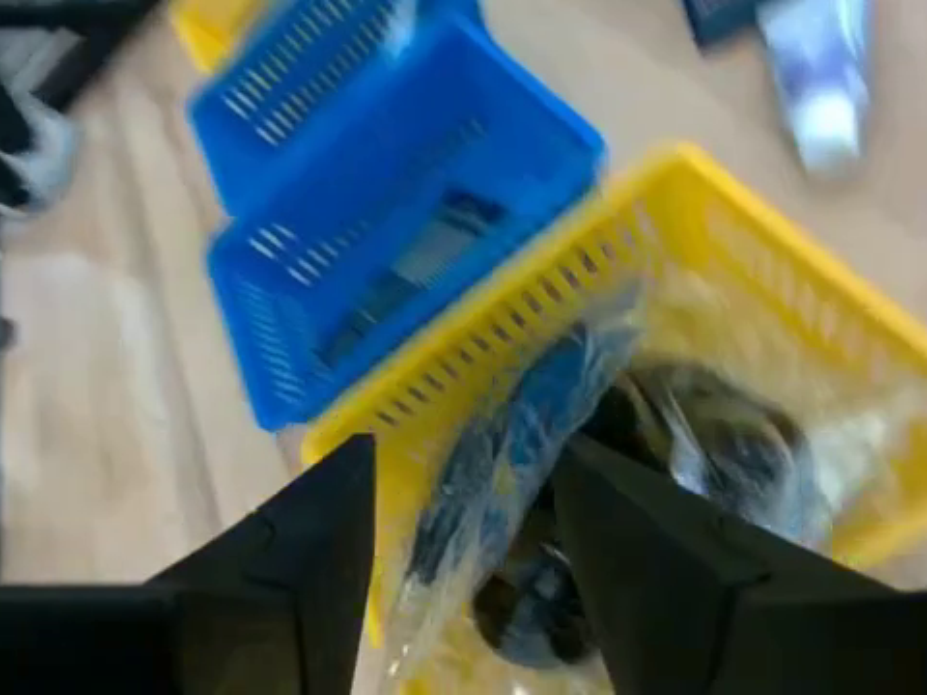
Question: Must the jaws be moved left so they line up with the white cap at pixel (827, 124)? Reply YES or NO.
Answer: NO.

Question: Along the hand's up/down axis, how far is the white cap at pixel (827, 124) from the gripper's pointing line? Tell me briefly.
Answer: 0.054 m up in the wrist view.

